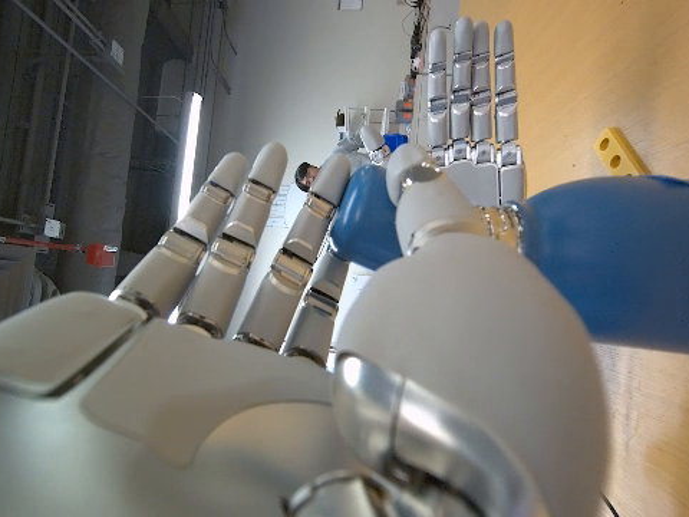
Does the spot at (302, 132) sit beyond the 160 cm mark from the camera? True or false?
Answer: True
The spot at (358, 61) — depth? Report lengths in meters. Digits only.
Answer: 3.981
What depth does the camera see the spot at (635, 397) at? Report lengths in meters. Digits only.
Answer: 0.351
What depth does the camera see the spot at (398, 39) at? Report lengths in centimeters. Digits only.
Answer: 398.8
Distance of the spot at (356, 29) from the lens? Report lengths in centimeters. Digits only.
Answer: 396.7
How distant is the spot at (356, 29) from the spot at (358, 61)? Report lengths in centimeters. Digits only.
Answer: 34.4
